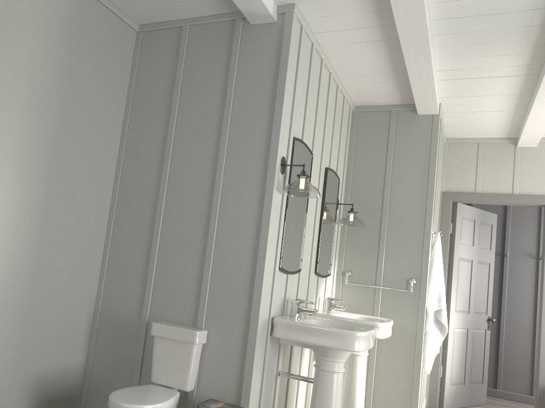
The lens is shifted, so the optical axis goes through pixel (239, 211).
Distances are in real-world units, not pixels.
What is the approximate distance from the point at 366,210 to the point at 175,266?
6.73 feet

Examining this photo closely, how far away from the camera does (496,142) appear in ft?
15.7

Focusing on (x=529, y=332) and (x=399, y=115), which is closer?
(x=399, y=115)

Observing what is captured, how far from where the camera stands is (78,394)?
3.04 metres

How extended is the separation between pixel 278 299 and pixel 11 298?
5.00 feet

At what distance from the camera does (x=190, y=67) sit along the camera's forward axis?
3.11 m

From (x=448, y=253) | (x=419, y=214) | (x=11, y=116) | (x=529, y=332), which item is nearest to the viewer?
(x=11, y=116)

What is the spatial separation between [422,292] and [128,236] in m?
2.46

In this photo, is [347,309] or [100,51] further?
[347,309]

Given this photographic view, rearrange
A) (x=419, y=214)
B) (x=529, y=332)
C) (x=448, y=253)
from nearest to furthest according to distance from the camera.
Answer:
(x=419, y=214)
(x=448, y=253)
(x=529, y=332)

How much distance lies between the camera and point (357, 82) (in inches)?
152

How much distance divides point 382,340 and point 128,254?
2307 millimetres

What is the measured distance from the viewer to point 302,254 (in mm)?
3224

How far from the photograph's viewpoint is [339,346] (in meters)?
2.59

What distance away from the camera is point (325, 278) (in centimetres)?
389

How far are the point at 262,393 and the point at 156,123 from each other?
1.84 m

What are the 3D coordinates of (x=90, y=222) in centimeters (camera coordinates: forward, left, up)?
(305, 97, -7)

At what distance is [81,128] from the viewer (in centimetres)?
293

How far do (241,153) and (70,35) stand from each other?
1.24m

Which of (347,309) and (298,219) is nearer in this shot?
(298,219)

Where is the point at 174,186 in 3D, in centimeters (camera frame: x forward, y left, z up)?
(302, 42, 16)

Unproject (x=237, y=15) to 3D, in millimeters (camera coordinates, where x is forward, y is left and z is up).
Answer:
(2998, 11, 1249)

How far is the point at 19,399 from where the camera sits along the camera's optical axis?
2.64m
